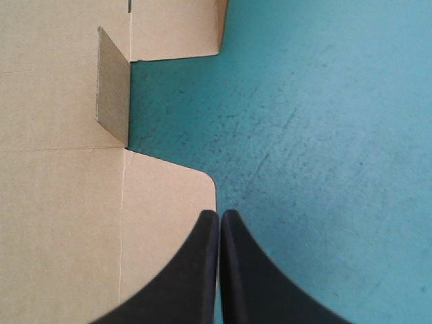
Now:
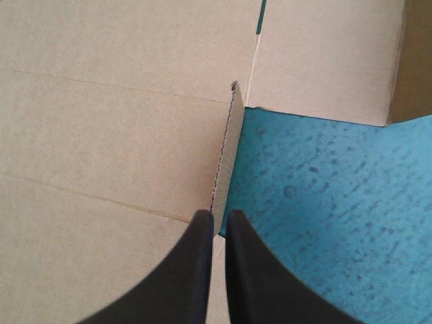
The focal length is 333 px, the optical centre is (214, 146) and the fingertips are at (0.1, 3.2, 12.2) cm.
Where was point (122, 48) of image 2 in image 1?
[37, 42]
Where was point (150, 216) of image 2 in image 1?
[77, 151]
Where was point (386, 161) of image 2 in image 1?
[222, 75]
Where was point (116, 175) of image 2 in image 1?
[48, 131]
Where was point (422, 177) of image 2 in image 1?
[243, 80]
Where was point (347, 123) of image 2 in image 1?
[195, 58]
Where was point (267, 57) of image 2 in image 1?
[138, 26]
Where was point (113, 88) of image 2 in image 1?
[35, 71]
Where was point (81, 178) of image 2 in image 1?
[22, 140]
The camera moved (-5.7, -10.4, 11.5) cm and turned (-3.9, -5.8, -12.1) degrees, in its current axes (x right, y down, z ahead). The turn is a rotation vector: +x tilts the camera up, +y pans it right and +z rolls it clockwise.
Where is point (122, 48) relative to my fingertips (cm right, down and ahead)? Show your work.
In image 1: (37, 42)
Lens distortion: small
Corrected for the turn = (37, 42) rotated by (3.9, 5.8, 12.1) degrees = (101, -9)
Shift in y = -9 − 48 = -57 px
Pixels from centre = -9 − 146 = -155 px
Depth = (focal length × move down − pixels from centre × move ahead) ÷ shift = (333 × (-10.4) − (-155) × 11.5) ÷ (-57) = (-3463.2 − (-1782.5)) ÷ (-57) = -1680.7 ÷ (-57) = 29.5 cm
Right of the camera = (x − centre x) × depth ÷ focal length = (122 − 214) × 29.5 ÷ 333 = -8.2 cm
Down from the camera = (y − centre y) × depth ÷ focal length = (48 − 146) × 29.5 ÷ 333 = -8.7 cm
Offset = (right, down, depth) − fingertips = (-8.2, -8.7, 29.5) − (0.1, 3.2, 12.2) = (-8.3, -11.9, 17.3) cm
Is that point where the fingertips would close? no
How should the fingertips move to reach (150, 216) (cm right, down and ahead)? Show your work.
In image 1: (77, 151)
Lens distortion: small
Corrected for the turn = (77, 151) rotated by (3.9, 5.8, 12.1) degrees = (119, 104)
Shift in y = 104 − 216 = -112 px
Pixels from centre = 104 − 146 = -42 px
Depth = (focal length × move down − pixels from centre × move ahead) ÷ shift = (333 × (-10.4) − (-42) × 11.5) ÷ (-112) = (-3463.2 − (-483)) ÷ (-112) = -2980.2 ÷ (-112) = 26.6 cm
Right of the camera = (x − centre x) × depth ÷ focal length = (150 − 214) × 26.6 ÷ 333 = -5.1 cm
Down from the camera = (y − centre y) × depth ÷ focal length = (216 − 146) × 26.6 ÷ 333 = 5.6 cm
Offset = (right, down, depth) − fingertips = (-5.1, 5.6, 26.6) − (0.1, 3.2, 12.2) = (-5.2, 2.4, 14.4) cm
Is that point where the fingertips would close? no
